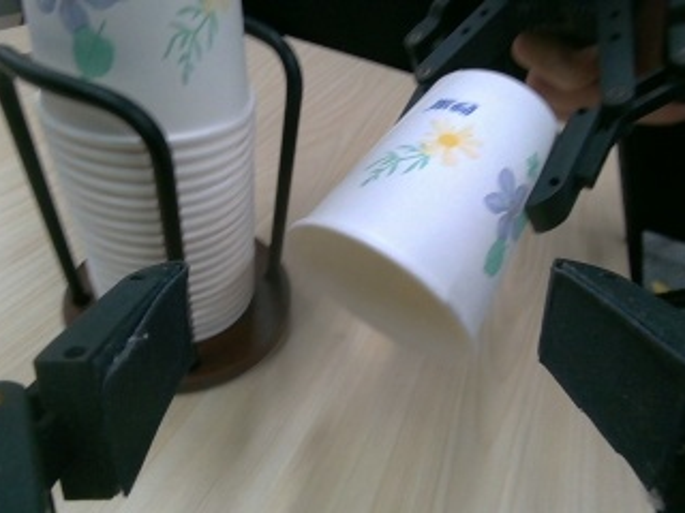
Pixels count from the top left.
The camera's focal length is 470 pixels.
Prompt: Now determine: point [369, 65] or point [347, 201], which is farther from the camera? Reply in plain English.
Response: Comparing point [347, 201] and point [369, 65], the more distant object is point [369, 65].

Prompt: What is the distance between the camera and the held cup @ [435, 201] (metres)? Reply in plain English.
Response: The camera sees the held cup @ [435, 201] at a depth of 0.128 metres.

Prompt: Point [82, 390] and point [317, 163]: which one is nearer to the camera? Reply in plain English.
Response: The nearer to the camera, of point [82, 390] and point [317, 163], is point [82, 390].

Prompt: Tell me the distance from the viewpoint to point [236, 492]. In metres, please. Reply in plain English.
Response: Along the camera's viewing axis, point [236, 492] is 0.172 metres out.

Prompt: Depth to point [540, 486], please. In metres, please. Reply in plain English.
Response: Point [540, 486] appears at a camera distance of 0.197 metres.

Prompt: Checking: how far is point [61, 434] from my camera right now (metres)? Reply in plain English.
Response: The range from the camera to point [61, 434] is 0.062 metres.

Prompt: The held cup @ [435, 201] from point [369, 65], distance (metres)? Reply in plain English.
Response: The straight-line distance between the held cup @ [435, 201] and point [369, 65] is 0.466 metres.

